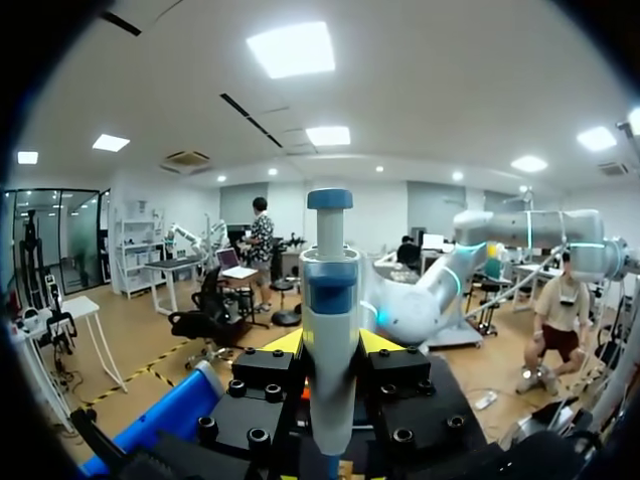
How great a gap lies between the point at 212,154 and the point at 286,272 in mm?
2690

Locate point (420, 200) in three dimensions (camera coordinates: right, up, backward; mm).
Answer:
(2573, 1042, -5043)

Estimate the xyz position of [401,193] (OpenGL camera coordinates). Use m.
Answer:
(2.054, 1.202, -5.103)

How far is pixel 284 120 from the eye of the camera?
243.9 cm

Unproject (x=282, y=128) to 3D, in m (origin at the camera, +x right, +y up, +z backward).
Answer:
(-0.542, 1.578, -2.692)

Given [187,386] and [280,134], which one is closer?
[187,386]

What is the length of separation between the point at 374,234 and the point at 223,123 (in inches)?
164.95

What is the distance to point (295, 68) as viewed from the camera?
4.459 feet

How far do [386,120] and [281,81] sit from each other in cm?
143.3

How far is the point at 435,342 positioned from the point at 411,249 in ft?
8.795

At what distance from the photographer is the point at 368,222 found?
5253 millimetres

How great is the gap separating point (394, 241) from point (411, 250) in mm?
945

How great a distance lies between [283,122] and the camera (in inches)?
98.68

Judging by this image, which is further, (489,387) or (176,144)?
(176,144)

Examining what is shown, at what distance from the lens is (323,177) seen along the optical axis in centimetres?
532.3

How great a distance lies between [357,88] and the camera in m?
1.715

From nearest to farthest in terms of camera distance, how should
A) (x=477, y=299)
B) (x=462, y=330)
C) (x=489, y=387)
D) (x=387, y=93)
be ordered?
(x=489, y=387) → (x=387, y=93) → (x=462, y=330) → (x=477, y=299)

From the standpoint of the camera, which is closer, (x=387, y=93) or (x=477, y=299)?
(x=387, y=93)

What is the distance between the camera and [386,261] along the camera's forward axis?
2.912 meters

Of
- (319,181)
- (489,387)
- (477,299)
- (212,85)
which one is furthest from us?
(319,181)

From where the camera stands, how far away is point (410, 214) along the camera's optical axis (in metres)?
5.110

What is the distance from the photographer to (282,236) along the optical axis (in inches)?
222.76

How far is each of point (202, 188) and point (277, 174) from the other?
236.3cm
